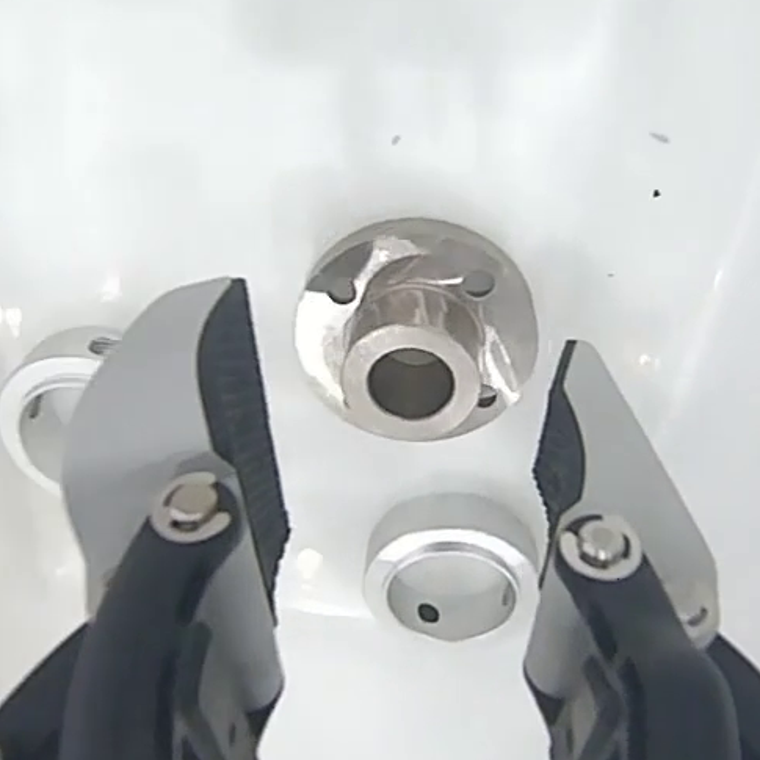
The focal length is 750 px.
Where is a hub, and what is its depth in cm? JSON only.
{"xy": [425, 309], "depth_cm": 15.5}
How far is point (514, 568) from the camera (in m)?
0.202
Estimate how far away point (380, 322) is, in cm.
15.5
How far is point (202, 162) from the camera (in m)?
0.164
